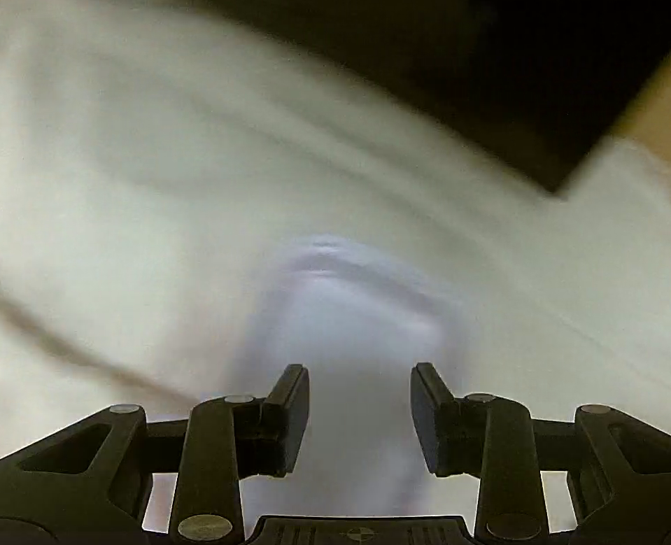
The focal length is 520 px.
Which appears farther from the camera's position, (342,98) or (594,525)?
(342,98)

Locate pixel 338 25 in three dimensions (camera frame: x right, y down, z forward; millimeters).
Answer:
(1, -163, 321)

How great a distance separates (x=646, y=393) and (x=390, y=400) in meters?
0.283

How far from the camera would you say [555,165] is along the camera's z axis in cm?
34.2

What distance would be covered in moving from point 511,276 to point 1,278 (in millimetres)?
349

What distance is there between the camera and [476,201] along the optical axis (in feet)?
1.261

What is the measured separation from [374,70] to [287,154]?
86mm

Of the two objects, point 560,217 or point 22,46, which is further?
point 560,217

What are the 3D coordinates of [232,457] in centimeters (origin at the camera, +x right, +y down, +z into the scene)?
(-1.7, 3.0, 8.1)

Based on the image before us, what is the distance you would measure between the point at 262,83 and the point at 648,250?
0.372m

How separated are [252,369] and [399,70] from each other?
21.4 cm

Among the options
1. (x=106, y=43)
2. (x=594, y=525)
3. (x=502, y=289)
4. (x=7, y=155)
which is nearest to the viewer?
(x=594, y=525)

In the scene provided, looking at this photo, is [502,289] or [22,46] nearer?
[22,46]

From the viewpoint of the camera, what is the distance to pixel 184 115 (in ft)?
1.006

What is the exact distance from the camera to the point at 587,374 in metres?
0.393

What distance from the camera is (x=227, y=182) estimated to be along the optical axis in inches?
11.92

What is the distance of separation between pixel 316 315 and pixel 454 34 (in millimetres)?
194

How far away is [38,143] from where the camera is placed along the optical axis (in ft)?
0.883

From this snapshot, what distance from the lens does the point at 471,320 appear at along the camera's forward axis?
1.169 ft

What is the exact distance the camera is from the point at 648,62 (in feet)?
0.882

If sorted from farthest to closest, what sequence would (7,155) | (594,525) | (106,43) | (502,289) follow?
(502,289)
(106,43)
(7,155)
(594,525)

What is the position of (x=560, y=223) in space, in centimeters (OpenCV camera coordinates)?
(18.7, -4.0, 40.8)

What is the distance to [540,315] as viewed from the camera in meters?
0.395
